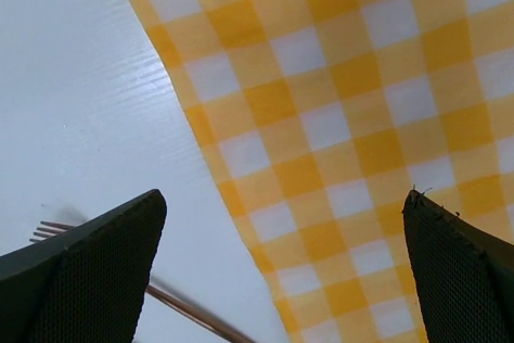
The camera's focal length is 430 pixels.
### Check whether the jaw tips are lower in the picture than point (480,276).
No.

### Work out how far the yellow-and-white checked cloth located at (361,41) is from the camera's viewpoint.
That's 9.3 inches.

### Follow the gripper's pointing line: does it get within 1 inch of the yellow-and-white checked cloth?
No

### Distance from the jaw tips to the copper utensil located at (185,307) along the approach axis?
Something like 1.1 inches.

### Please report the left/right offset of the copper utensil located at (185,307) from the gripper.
3.1 inches to the left to line up with the copper utensil located at (185,307).

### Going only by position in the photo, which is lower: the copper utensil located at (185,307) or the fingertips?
In the photo, the copper utensil located at (185,307) appears lower than the fingertips.

